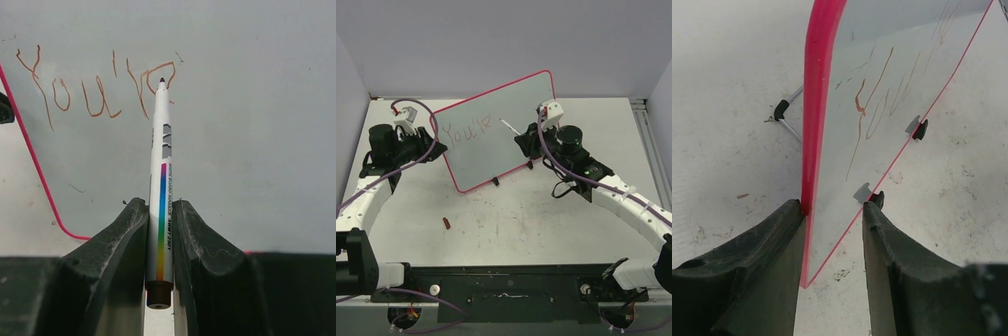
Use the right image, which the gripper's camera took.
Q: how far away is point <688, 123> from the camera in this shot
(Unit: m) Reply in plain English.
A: In camera coordinates, point <688, 123> has a depth of 0.304 m.
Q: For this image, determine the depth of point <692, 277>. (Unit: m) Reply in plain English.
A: The camera is separated from point <692, 277> by 0.042 m.
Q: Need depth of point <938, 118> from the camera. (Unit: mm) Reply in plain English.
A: From the viewpoint of this photo, point <938, 118> is 500 mm away.
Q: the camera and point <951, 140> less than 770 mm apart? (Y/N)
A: Y.
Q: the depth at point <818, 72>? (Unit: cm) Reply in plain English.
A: Point <818, 72> sits 6.2 cm from the camera.
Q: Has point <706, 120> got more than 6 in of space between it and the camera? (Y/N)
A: Y.
